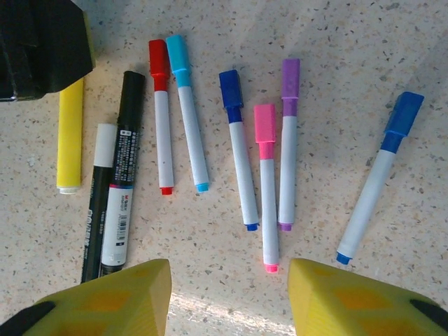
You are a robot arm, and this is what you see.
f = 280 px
| the yellow highlighter at (x=71, y=97) target offset from the gripper tips | Left: 4.6 inches, then up: 1.2 inches, then forward: 5.4 inches. |
| gripper advance to level with the small blue pen cap at (x=231, y=89) | 4.4 inches. |
| Camera frame vertical offset sign from the gripper's centerline for the small blue pen cap at (x=231, y=89) | Up. |
